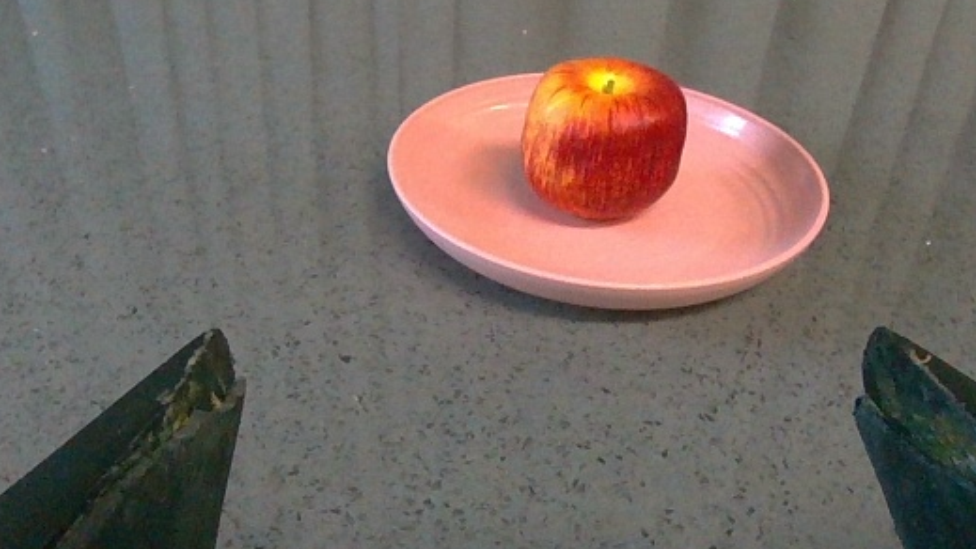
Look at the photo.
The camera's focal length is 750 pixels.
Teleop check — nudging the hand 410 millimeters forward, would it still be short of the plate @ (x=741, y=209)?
no
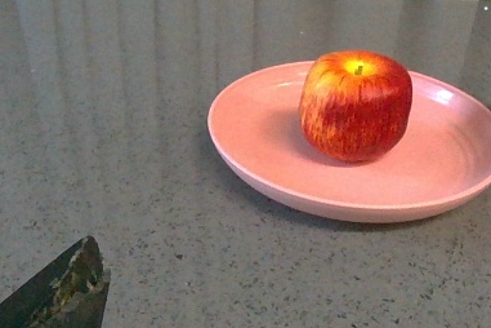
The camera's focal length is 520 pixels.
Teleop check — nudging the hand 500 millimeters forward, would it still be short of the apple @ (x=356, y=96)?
no
